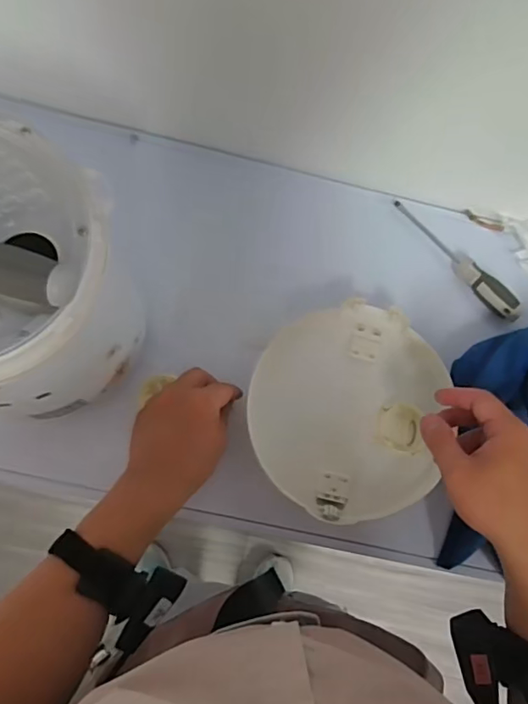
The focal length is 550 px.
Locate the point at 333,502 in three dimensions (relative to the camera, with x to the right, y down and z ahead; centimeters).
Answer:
(6.8, 14.8, 50.9)

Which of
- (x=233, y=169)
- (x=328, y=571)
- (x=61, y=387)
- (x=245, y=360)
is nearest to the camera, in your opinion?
(x=61, y=387)

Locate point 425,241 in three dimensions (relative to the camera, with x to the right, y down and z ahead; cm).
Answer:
(18.5, -12.1, 62.7)

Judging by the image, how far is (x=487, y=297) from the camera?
0.599 m

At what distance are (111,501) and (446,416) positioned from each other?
288mm

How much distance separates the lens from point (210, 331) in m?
0.582

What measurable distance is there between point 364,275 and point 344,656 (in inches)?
16.13

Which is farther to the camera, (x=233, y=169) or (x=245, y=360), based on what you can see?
(x=233, y=169)

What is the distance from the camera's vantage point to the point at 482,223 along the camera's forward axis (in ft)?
2.124

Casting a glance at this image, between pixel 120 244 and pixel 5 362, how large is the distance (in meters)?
0.206

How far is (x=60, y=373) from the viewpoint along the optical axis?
50.2 centimetres

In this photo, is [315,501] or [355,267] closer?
[315,501]

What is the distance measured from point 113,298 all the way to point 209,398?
15.4 centimetres

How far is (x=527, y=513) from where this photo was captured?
37.1 centimetres

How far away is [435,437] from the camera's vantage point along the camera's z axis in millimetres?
421

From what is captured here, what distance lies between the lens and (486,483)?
38.0 centimetres

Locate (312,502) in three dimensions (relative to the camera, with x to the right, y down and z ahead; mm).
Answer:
(47, 145, 502)

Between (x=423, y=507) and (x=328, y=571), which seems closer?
(x=423, y=507)

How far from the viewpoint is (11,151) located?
0.430m

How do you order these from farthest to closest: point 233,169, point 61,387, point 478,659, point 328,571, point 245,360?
point 328,571
point 233,169
point 245,360
point 61,387
point 478,659

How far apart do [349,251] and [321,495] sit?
10.65 inches

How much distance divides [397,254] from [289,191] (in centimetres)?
13.7

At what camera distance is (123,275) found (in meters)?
0.567
